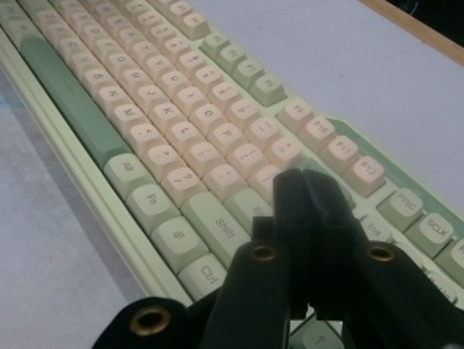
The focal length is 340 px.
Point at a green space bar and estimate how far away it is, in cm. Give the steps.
Pixel: (103, 142)
Endpoints: (59, 108), (85, 90)
Size in the image = √((85 - 59)² + (108 - 90)²) = 32 px
Physical size ≈ 1.7 cm
Distance = focal length · physical size / size in the image = 340 · 1.7 / 32 = 18.1 cm
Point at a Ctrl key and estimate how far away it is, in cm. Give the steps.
Pixel: (204, 273)
Endpoints: (185, 288), (219, 265)
Size in the image = √((219 - 185)² + (288 - 265)²) = 41 px
Physical size ≈ 1.7 cm
Distance = focal length · physical size / size in the image = 340 · 1.7 / 41 = 14.1 cm
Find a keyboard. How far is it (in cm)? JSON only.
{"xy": [175, 125], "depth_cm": 19.1}
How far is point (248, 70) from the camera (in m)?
0.23
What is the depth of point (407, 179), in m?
0.20
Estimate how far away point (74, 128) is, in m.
0.19
